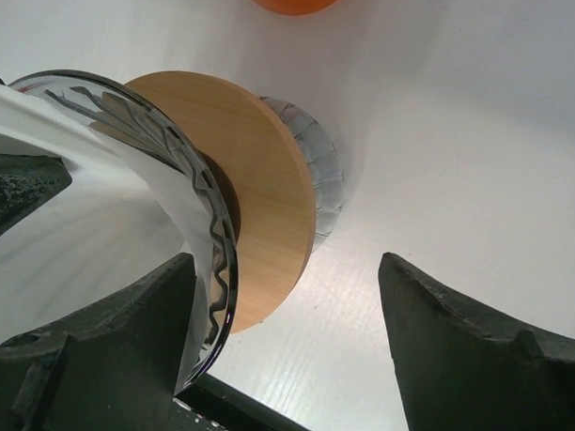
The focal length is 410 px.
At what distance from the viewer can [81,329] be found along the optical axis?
0.08 m

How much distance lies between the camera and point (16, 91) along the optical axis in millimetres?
118

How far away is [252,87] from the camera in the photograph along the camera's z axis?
0.27m

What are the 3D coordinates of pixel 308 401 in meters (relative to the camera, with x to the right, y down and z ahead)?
(0.016, 0.142, 0.309)

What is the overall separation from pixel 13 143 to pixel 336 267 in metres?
0.20

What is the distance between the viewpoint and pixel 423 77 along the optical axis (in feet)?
0.76

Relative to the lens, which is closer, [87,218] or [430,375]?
[430,375]

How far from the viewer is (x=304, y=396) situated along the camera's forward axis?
30.9cm

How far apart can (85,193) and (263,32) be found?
16.3 centimetres

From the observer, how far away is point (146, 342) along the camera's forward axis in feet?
0.32

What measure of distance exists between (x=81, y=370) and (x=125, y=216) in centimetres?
10.1

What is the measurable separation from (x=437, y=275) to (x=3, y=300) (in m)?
0.23

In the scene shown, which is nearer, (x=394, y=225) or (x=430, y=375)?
(x=430, y=375)

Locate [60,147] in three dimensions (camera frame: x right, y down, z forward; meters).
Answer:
(-0.075, -0.022, 0.135)

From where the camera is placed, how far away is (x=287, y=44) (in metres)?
0.26

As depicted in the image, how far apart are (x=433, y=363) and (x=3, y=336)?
5.47 inches

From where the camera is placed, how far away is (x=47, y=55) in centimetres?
31.9

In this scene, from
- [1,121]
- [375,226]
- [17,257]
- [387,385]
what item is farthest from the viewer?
[387,385]

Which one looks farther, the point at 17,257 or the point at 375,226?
the point at 375,226

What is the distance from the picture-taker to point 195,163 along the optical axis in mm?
115

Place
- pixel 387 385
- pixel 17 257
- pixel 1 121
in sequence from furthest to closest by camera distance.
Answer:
pixel 387 385, pixel 17 257, pixel 1 121

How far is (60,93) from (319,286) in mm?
205

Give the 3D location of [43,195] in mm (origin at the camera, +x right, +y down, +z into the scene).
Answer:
(-84, -7, 140)
